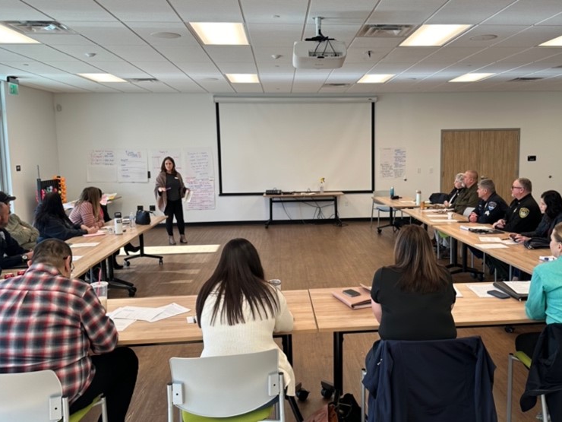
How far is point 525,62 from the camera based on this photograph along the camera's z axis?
643 centimetres

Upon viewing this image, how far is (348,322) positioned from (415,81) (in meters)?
6.80

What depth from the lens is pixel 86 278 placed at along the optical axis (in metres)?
5.10

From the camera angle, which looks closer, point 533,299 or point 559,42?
point 533,299

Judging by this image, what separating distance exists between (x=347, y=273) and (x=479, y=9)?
336 centimetres

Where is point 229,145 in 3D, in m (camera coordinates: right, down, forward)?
(-1.13, -1.44, 9.72)

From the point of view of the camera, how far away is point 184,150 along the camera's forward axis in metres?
9.63

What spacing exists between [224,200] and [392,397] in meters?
8.33

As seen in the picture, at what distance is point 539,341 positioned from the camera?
2.14 m

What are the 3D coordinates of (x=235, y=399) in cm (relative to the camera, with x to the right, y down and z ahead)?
(-19, 78, 182)

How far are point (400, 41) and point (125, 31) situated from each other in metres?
3.01

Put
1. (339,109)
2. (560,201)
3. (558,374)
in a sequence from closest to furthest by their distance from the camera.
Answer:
1. (558,374)
2. (560,201)
3. (339,109)

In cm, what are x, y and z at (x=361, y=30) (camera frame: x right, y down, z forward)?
(84, -187, 457)

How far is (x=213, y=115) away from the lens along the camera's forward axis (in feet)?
31.5

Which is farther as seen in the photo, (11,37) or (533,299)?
(11,37)

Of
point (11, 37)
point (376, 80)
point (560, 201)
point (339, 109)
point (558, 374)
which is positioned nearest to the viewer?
point (558, 374)

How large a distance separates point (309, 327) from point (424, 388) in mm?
683

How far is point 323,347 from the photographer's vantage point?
3.63 metres

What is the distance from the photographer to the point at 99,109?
9436 mm

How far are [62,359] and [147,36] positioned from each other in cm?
376

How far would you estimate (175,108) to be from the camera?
9526 millimetres

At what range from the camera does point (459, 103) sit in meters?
9.81

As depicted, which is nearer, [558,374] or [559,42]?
[558,374]
